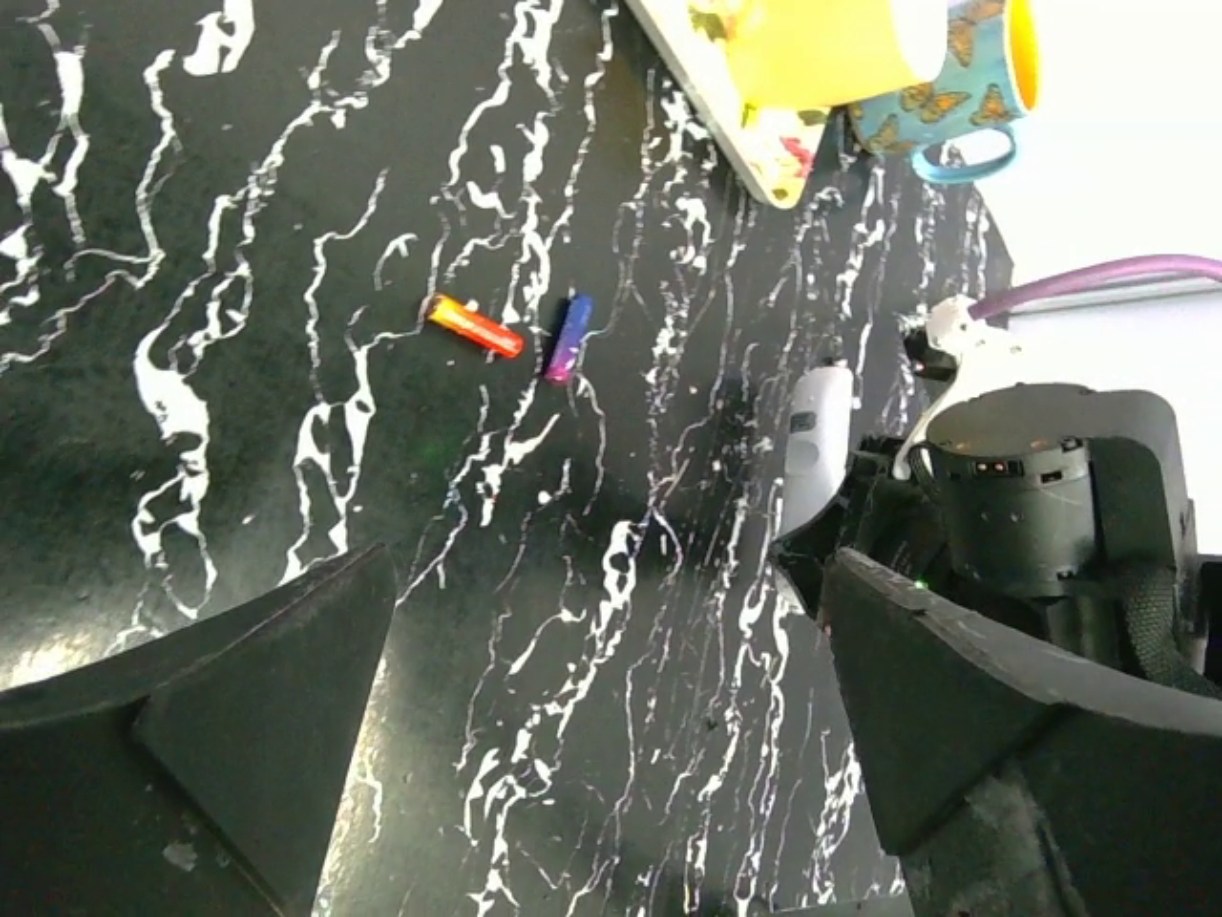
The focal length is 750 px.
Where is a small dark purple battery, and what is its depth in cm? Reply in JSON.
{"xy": [579, 314], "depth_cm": 34.6}
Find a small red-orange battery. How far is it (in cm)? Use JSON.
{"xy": [447, 310], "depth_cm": 29.1}
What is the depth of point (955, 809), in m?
0.093
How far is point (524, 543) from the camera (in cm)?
33.3
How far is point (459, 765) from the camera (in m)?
0.308
